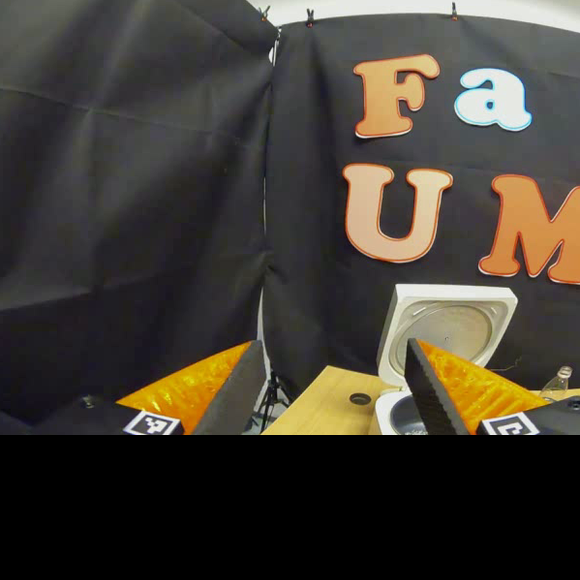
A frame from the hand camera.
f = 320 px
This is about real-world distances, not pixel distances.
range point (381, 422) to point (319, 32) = 1379 mm
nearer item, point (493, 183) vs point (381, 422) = Point (381, 422)
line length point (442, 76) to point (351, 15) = 485 mm
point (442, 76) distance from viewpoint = 785 mm
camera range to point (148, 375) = 662 mm
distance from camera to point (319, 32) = 1017 mm
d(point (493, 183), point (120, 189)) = 921 mm
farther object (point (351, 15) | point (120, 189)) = Point (351, 15)
